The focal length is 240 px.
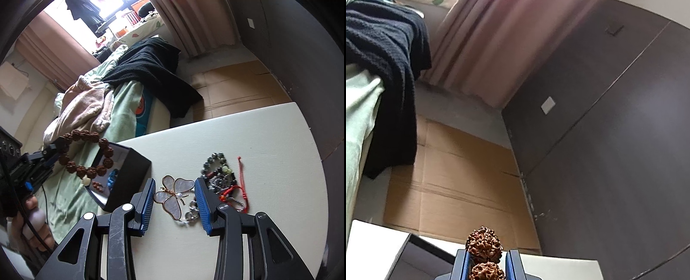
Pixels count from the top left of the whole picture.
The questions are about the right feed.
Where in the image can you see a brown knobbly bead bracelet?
(485,274)

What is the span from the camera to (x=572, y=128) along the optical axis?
1.139 metres

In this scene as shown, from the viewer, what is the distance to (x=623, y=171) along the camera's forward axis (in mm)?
829

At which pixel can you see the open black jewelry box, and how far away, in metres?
(408,266), 0.193 metres

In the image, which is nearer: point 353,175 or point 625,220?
point 353,175

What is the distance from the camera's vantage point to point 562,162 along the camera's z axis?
1109 millimetres

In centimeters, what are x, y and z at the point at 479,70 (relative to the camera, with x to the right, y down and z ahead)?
(-23.1, -46.3, 147.7)

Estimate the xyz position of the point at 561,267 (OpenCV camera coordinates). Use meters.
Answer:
(0.077, 0.205, 0.342)

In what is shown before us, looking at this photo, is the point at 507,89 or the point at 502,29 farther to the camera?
the point at 507,89

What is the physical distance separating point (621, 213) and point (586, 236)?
0.569 ft

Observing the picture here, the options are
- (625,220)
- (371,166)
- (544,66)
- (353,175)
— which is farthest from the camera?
(544,66)

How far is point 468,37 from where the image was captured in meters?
1.310

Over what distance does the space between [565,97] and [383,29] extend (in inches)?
36.97

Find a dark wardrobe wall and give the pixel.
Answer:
(656, 129)

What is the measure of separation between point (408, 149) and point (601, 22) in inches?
49.12

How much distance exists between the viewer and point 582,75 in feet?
4.006

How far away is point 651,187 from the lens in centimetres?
71.2

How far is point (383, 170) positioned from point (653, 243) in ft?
3.262

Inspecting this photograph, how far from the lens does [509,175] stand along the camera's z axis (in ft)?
4.142

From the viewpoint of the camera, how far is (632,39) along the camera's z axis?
1.007 metres
